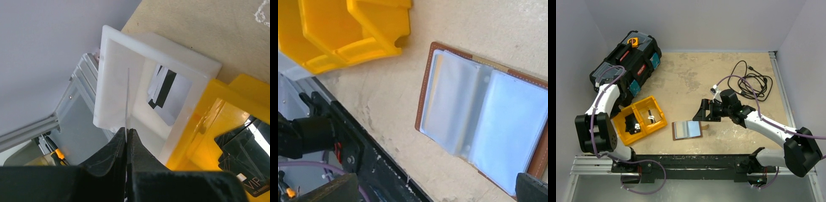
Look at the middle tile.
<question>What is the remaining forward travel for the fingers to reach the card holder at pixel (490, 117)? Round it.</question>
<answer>Around 9 cm to go.</answer>
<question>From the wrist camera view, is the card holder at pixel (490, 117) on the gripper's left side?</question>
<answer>No</answer>
